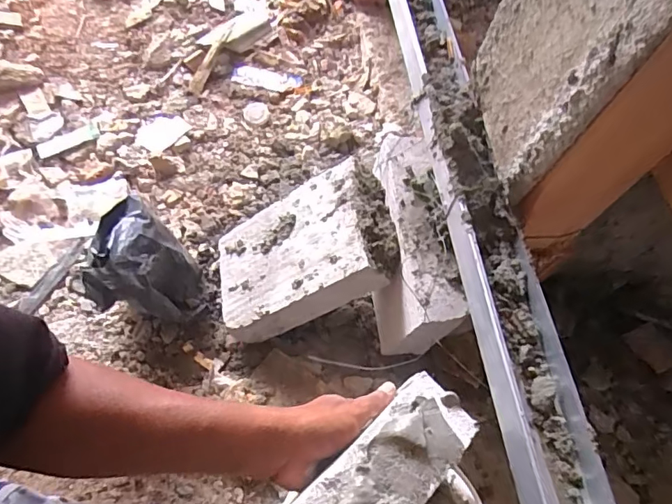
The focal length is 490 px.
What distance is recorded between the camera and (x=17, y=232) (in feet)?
2.821

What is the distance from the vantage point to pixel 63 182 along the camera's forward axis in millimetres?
926

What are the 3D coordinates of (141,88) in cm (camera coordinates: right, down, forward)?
(-43.3, -36.3, 107.5)

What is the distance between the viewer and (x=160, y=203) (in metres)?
0.953

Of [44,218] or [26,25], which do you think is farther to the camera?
[26,25]

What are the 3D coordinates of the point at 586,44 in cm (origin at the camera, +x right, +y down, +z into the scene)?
(21.8, -18.1, 44.4)

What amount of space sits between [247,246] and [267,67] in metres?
0.543

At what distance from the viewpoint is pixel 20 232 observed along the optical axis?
0.860 metres

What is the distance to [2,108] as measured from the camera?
959 millimetres

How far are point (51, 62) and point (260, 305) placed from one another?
749 millimetres

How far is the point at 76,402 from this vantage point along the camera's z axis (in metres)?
0.366

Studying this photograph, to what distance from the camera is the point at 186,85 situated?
3.583ft

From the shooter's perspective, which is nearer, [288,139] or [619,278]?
[619,278]

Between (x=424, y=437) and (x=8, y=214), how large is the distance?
0.831 meters

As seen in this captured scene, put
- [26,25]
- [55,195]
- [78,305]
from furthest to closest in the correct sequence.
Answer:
[26,25] → [55,195] → [78,305]

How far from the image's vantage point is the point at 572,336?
893 mm

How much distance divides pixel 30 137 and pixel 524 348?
0.975 meters

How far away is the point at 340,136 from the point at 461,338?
1.708 feet

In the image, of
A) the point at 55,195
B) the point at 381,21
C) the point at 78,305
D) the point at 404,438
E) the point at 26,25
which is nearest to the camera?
the point at 404,438

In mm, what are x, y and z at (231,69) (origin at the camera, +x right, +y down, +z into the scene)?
(-244, -423, 1135)

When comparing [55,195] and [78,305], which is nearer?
[78,305]

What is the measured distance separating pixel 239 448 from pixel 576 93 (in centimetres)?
41.9

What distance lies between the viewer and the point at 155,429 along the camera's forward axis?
0.379m
